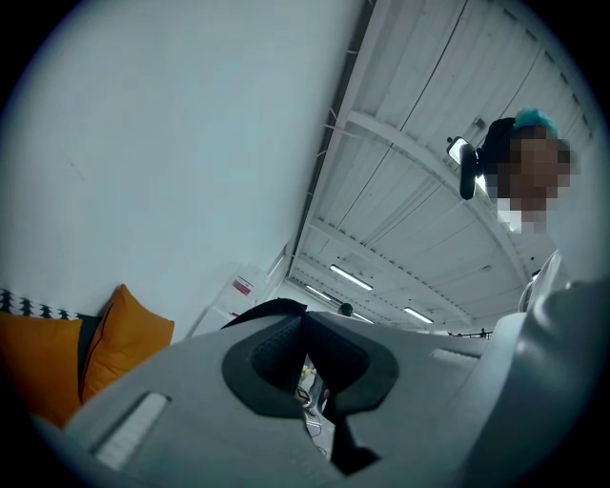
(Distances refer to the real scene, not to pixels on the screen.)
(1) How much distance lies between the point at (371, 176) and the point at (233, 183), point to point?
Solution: I get 1.62 m.
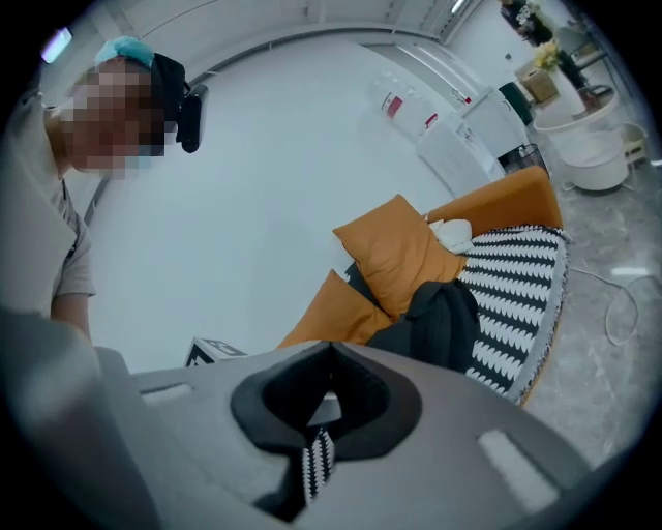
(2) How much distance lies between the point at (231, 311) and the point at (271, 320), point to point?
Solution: I get 0.22 m.
